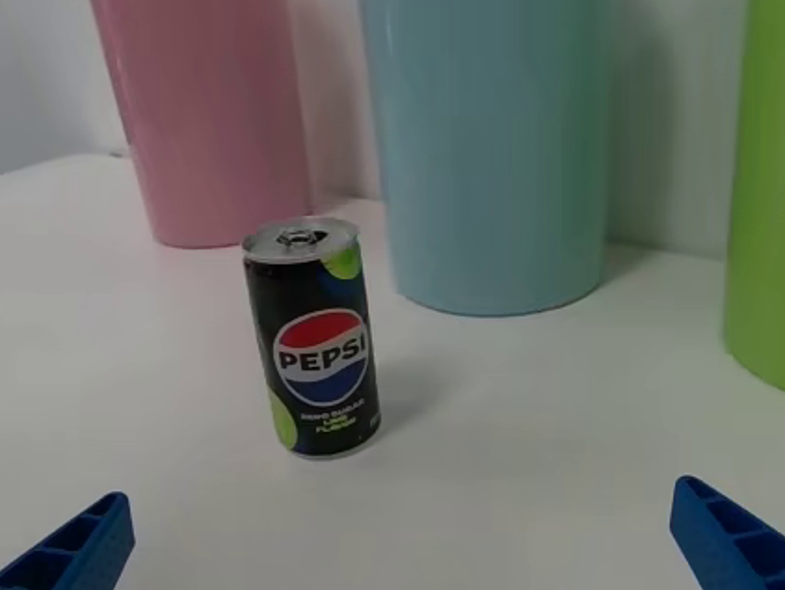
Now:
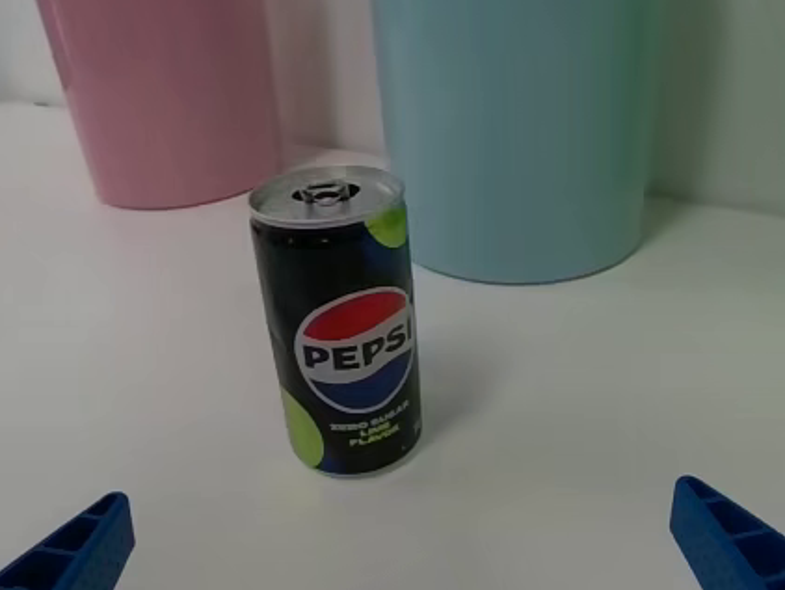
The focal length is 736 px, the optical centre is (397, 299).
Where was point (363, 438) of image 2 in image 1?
[326, 426]
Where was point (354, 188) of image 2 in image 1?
[321, 234]
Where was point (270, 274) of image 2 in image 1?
[256, 297]
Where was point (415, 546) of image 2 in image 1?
[357, 507]
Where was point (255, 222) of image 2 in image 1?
[246, 259]
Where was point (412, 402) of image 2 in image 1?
[367, 401]
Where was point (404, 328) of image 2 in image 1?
[358, 341]
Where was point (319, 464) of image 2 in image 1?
[294, 447]
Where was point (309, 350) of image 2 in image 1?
[283, 355]
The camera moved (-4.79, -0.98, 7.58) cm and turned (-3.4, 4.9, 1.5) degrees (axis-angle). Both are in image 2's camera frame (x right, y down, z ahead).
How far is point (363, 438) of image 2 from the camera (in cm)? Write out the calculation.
In image 1: (326, 426)
Lens distortion: small
Without the rotation = (326, 426) rotated by (3.4, -4.9, -1.5) degrees = (265, 385)
Parallax in x = 265 - 363 = -98 px
Pixels from centre = 265 - 397 = -132 px
Depth = (focal length * move right - pixels from centre * move ahead) / parallax = (736 * (-4.79) - (-132) * 7.58) / (-98) = (-3525.44 - (-1000.56)) / (-98) = -2524.88 / (-98) = 25.8 cm
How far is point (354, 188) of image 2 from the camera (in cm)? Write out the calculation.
In image 1: (321, 234)
Lens distortion: small
Without the rotation = (321, 234) rotated by (3.4, -4.9, -1.5) degrees = (254, 191)
Parallax in x = 254 - 354 = -100 px
Pixels from centre = 254 - 397 = -143 px
Depth = (focal length * move right - pixels from centre * move ahead) / parallax = (736 * (-4.79) - (-143) * 7.58) / (-100) = (-3525.44 - (-1083.94)) / (-100) = -2441.5 / (-100) = 24.4 cm
